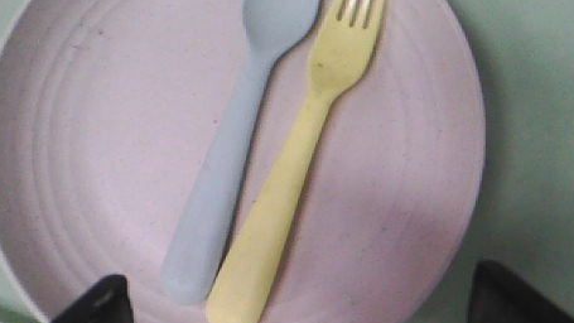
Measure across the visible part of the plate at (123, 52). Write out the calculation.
Real size ≈ 19.6 cm
Opposite edges: (22, 12), (446, 269)
Size in the image = √((446 - 22)² + (269 - 12)²) = 496 px
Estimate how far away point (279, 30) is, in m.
0.267
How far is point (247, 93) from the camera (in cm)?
26.2
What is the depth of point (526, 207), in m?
0.258
